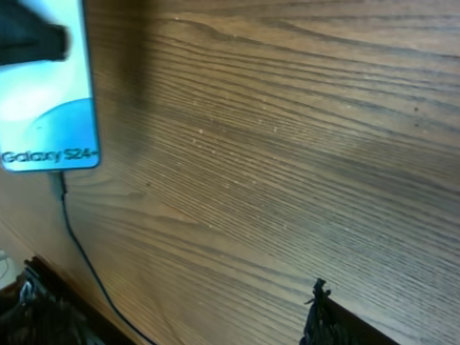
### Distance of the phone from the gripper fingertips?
201 mm

